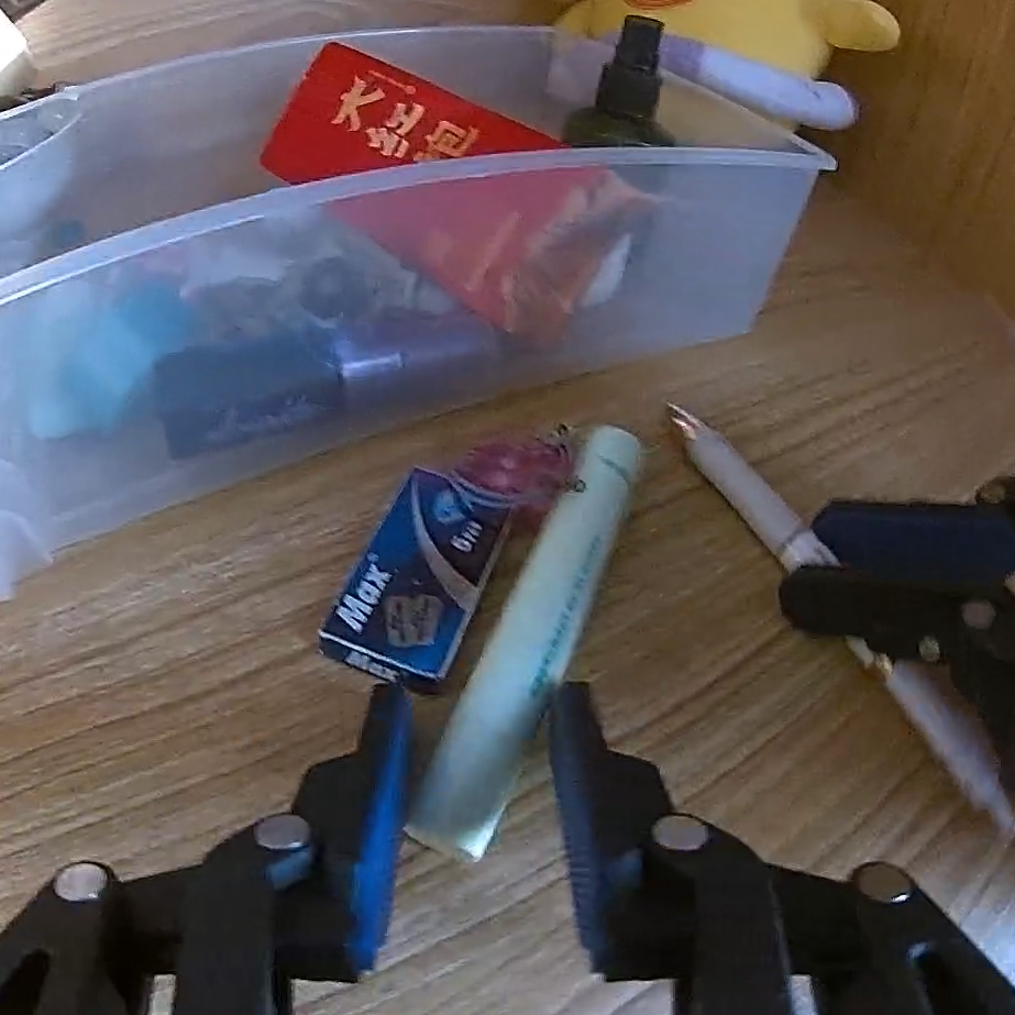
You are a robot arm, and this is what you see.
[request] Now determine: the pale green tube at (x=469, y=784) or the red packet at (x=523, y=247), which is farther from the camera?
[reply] the red packet
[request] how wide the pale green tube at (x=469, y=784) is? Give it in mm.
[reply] approx. 15 mm
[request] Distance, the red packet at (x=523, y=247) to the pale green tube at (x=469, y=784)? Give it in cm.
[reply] approx. 11.5 cm
